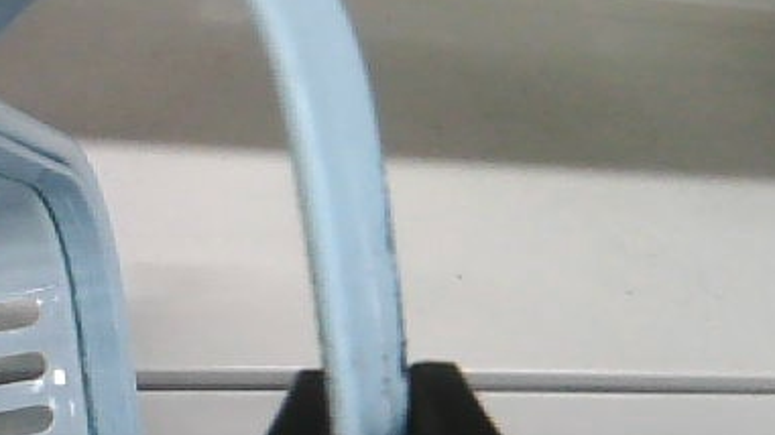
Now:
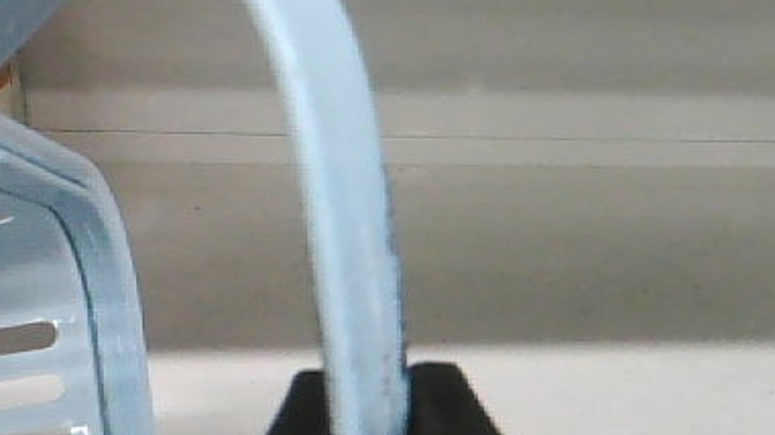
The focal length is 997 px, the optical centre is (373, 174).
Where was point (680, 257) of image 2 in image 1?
[533, 82]
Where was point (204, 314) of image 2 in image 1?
[51, 100]
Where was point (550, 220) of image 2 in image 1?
[414, 34]
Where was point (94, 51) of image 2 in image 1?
out of view
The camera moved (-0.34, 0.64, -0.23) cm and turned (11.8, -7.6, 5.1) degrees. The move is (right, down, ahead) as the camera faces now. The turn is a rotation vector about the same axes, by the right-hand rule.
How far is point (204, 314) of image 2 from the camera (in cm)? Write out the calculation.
Same point in image 1: (51, 100)
Lens distortion: small
Corrected for the turn = (51, 100) rotated by (-11.8, 7.6, -5.1) degrees = (194, 328)
Parallax in y = 328 - 314 = 14 px
Pixels from centre = 328 - 174 = 154 px
Depth = (focal length × move down - pixels from centre × move ahead) / parallax = (997 × 0.64 - 154 × (-0.23)) / 14 = (638.08 - (-35.42)) / 14 = 673.5 / 14 = 48.1 cm
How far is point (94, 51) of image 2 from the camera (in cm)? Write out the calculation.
Same point in image 1: out of view, so can't triangulate
Depth by eye ≈ 61.9 cm
